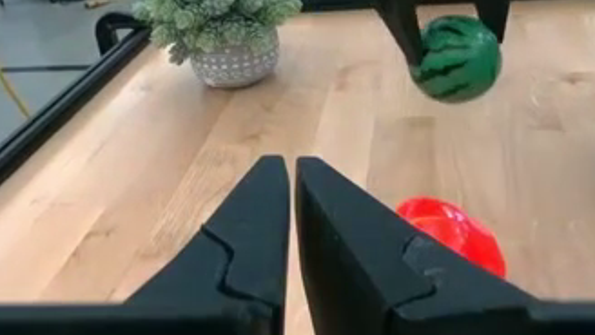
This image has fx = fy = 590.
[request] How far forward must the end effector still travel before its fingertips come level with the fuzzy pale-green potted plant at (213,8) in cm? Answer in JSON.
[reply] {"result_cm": 41.7}
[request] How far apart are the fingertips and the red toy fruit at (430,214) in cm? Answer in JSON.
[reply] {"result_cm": 22.2}
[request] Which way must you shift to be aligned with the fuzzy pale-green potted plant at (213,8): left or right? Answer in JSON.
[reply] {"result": "left"}
